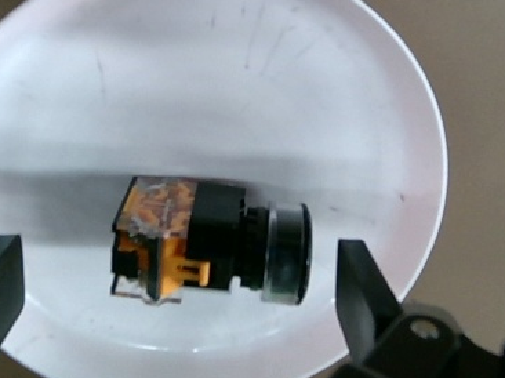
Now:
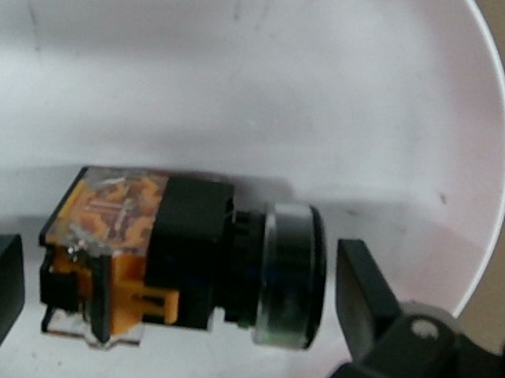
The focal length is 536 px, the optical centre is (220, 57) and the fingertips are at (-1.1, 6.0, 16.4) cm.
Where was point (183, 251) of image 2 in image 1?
[211, 235]
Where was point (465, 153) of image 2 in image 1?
[416, 165]
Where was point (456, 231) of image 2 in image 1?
[411, 221]
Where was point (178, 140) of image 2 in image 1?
[203, 153]
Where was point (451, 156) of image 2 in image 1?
[406, 167]
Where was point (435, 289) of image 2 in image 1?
[396, 264]
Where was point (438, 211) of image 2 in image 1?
[398, 207]
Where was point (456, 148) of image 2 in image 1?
[409, 161]
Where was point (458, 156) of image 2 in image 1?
[411, 167]
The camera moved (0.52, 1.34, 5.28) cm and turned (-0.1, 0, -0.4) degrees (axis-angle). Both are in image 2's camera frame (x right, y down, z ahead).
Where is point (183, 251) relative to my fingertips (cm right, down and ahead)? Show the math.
In image 1: (211, 235)
Lens distortion: small
Corrected for the turn = (211, 235) rotated by (0.1, 0, 0.4) degrees = (210, 234)
Shift in x = 210 - 183 = 27 px
Pixels from centre = 210 - 220 = -10 px
Depth = (focal length * move right - pixels from centre * move ahead) / shift = (536 * 0.52 - (-10) * 5.28) / 27 = (278.72 - (-52.8)) / 27 = 331.52 / 27 = 12.3 cm
Right of the camera = (x - centre x) * depth / focal length = (183 - 220) * 12.3 / 536 = -0.8 cm
Down from the camera = (y - centre y) * depth / focal length = (251 - 57) * 12.3 / 536 = 4.5 cm
Offset = (right, down, depth) - fingertips = (-0.8, 4.5, 12.3) - (-1.1, 6.0, 16.4) = (0.3, -1.5, -4.1) cm
Would closing now pinch that exact spot? no
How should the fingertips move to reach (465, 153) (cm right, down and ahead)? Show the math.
In image 1: (416, 165)
Lens distortion: small
Corrected for the turn = (416, 165) rotated by (0.1, 0, 0.4) degrees = (415, 165)
Shift in x = 415 - 465 = -50 px
Pixels from centre = 415 - 220 = 195 px
Depth = (focal length * move right - pixels from centre * move ahead) / shift = (536 * 0.52 - 195 * 5.28) / (-50) = (278.72 - 1029.6) / (-50) = -750.88 / (-50) = 15.0 cm
Right of the camera = (x - centre x) * depth / focal length = (465 - 220) * 15.0 / 536 = 6.9 cm
Down from the camera = (y - centre y) * depth / focal length = (153 - 57) * 15.0 / 536 = 2.7 cm
Offset = (right, down, depth) - fingertips = (6.9, 2.7, 15.0) - (-1.1, 6.0, 16.4) = (8.0, -3.3, -1.4) cm
Would closing now pinch that exact spot? no
